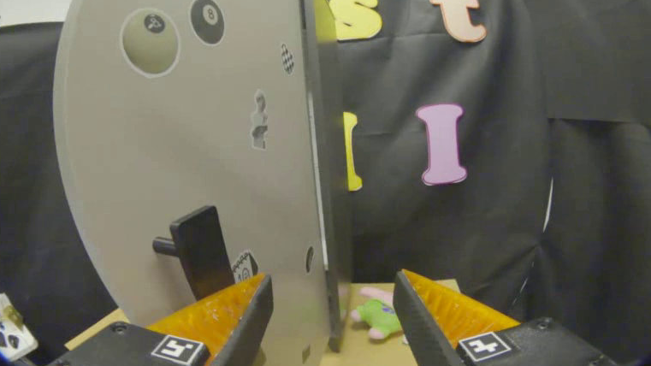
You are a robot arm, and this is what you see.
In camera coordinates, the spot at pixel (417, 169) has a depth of 942 mm.
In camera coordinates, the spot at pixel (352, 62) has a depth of 915 mm.
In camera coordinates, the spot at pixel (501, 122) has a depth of 852 mm.
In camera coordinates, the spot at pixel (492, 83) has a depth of 822 mm.
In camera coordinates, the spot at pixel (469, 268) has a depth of 1002 mm.
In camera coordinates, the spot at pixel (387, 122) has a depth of 932 mm.
